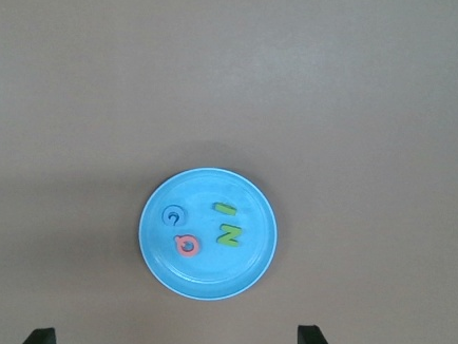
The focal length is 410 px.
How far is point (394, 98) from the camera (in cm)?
57.1
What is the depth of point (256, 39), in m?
0.561
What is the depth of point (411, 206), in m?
0.597
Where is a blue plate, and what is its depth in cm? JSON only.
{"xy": [207, 230], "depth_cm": 60.6}
